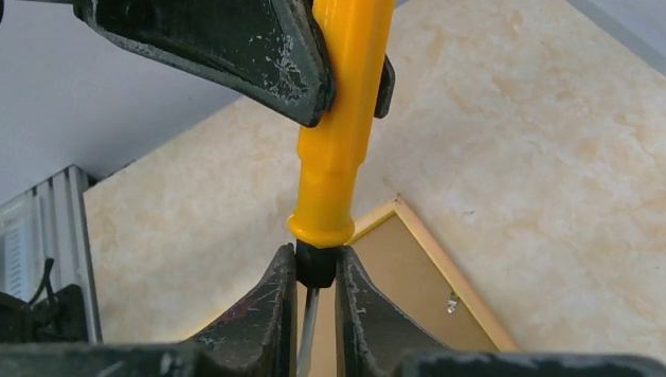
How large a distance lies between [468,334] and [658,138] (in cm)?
27.7

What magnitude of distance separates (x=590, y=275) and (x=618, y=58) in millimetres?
260

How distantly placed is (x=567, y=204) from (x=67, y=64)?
2.040ft

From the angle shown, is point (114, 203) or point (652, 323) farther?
point (114, 203)

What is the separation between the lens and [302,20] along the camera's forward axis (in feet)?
0.328

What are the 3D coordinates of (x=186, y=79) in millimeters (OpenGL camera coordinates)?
(-219, 162, -685)

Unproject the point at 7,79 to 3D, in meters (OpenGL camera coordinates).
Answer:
(-0.414, 0.138, -0.578)

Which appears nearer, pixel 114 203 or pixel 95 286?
pixel 95 286

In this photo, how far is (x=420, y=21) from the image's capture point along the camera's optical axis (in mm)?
629

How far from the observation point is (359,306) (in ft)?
0.307

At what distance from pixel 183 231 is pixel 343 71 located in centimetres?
52.5

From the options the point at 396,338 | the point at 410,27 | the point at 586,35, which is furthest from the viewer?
the point at 410,27

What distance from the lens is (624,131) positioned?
0.471 meters

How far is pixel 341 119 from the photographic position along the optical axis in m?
0.110

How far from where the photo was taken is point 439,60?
58.7 cm

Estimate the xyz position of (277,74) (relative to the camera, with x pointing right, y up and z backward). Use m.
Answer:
(-0.013, 0.026, -0.106)

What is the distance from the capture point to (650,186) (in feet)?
1.438

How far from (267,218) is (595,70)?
414 millimetres

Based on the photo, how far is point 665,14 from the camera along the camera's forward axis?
18.79 inches

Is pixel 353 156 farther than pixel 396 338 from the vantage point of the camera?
Yes

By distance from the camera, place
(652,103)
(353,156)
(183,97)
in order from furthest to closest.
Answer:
(183,97), (652,103), (353,156)

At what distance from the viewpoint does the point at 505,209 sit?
18.57 inches

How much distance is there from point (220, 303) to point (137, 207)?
8.16 inches
